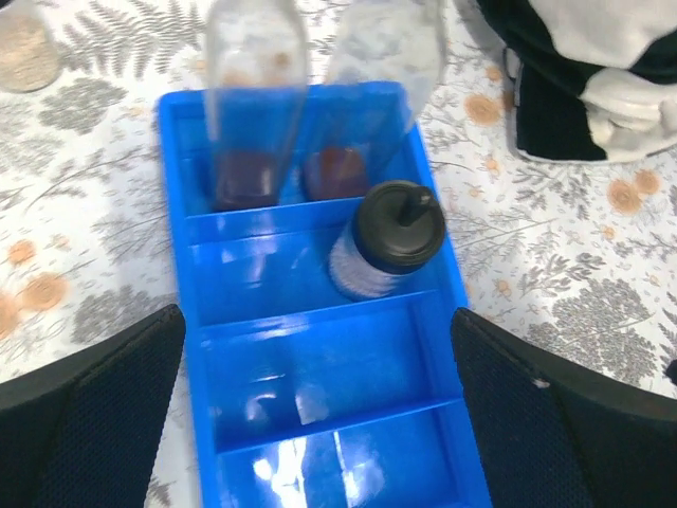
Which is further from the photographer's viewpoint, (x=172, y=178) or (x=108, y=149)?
(x=108, y=149)

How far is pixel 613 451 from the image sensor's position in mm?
68

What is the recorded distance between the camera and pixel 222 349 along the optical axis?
359mm

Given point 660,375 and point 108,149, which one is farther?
point 660,375

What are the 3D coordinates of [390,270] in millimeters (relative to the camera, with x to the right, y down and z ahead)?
(35, 11, 308)

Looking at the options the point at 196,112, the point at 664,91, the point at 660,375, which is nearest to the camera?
the point at 196,112

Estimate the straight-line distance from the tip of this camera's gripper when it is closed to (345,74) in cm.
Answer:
17.1

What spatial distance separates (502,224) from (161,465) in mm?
371

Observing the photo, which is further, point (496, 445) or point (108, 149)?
point (108, 149)

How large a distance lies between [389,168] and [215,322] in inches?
7.78

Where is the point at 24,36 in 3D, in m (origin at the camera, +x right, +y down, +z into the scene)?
(-0.252, -0.175, 0.356)

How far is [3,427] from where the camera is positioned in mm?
64

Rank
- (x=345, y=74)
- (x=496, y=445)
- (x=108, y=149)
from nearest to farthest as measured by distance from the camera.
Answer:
(x=496, y=445) → (x=345, y=74) → (x=108, y=149)

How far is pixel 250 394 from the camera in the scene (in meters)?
0.35

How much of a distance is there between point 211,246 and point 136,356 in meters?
0.28

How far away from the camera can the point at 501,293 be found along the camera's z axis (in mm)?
433

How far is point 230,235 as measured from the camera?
0.38 m

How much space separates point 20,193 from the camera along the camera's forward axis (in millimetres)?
368

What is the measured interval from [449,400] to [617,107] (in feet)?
1.22

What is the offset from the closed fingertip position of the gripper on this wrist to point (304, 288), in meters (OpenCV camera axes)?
(-0.023, 0.009, 0.240)

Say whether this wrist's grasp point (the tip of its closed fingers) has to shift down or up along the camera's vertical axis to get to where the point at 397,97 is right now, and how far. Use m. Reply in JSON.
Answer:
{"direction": "up", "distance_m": 0.111}

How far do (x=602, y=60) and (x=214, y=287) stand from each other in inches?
16.46

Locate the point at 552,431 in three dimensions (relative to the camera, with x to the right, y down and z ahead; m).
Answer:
(0.040, 0.033, 0.085)

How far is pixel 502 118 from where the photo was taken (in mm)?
501

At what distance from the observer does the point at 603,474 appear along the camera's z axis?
0.07m

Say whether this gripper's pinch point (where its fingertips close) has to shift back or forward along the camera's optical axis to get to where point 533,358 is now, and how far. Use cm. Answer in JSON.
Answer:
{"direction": "back", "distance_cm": 4.8}

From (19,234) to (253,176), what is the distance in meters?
0.21
